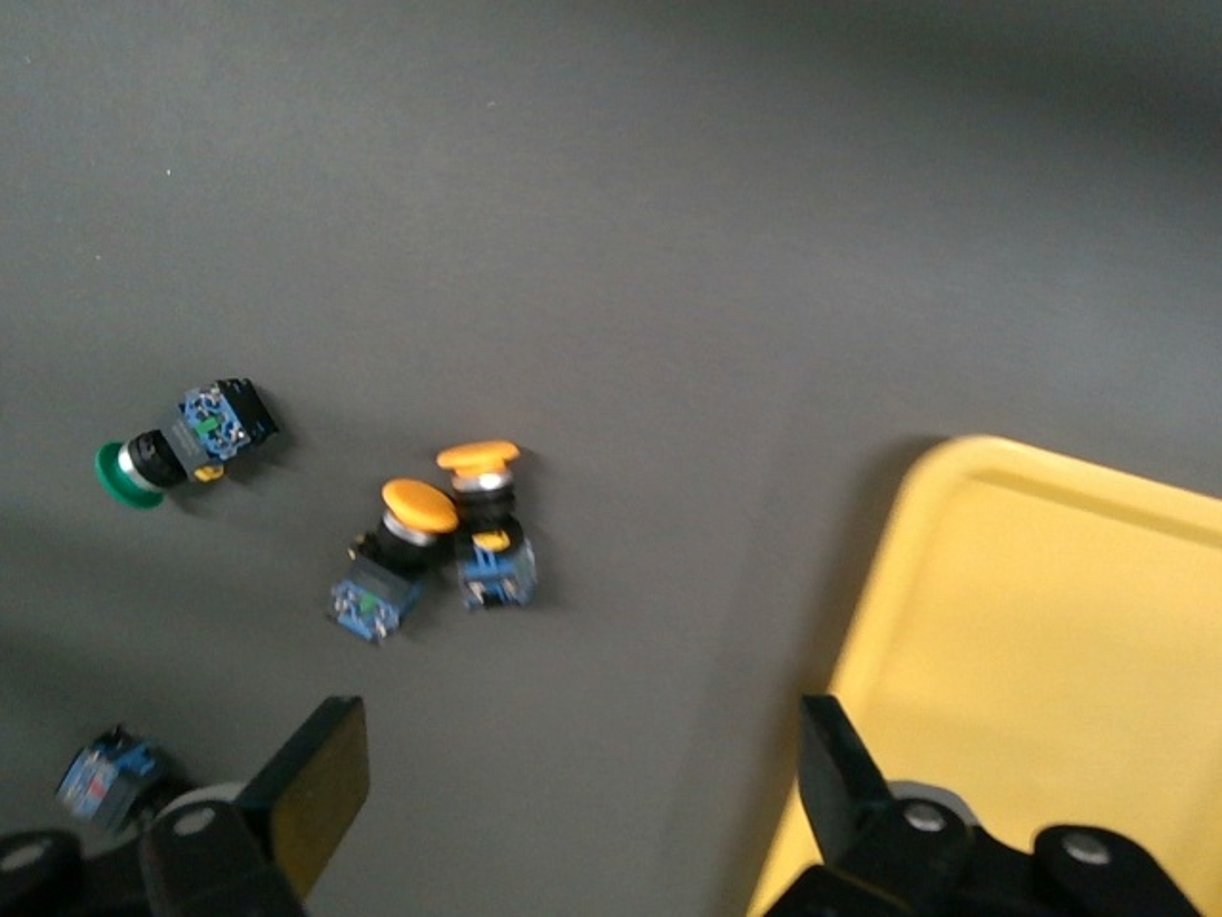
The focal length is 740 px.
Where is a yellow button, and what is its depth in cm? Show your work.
Position in the image: (417, 505)
Edge pixels: (386, 506), (453, 506)
Size in the image = 453 - 386 = 67 px
True size ≈ 3.3 cm
Depth = focal length × true size / size in the image = 740 × 3.3 / 67 = 36.4 cm
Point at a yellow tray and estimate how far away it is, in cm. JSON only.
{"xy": [1028, 667], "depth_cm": 37.9}
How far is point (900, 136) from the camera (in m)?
0.341
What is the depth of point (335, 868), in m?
0.430
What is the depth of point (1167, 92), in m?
0.330
